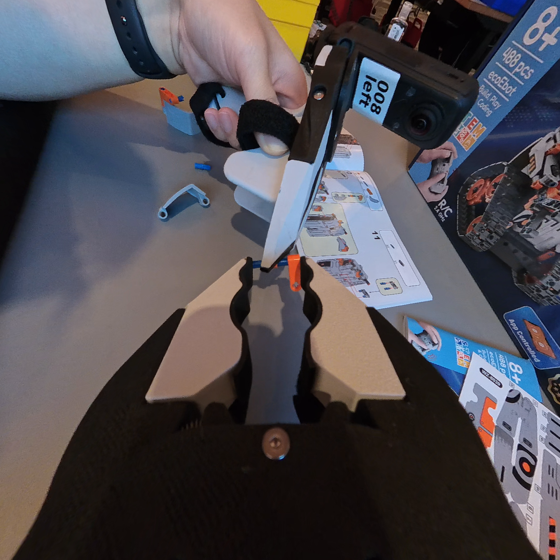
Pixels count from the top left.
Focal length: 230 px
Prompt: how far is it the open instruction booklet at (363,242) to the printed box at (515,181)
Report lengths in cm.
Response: 14.0 centimeters.

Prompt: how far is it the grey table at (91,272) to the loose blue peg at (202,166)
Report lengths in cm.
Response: 14.8 centimeters.

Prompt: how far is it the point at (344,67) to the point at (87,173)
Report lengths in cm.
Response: 23.1 centimeters.

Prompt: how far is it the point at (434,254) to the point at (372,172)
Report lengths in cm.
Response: 13.6 centimeters.

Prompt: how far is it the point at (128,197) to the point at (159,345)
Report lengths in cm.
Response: 19.4 centimeters.

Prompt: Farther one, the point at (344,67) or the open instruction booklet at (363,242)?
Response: The open instruction booklet at (363,242).

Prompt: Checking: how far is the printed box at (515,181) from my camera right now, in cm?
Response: 21.5 centimeters.

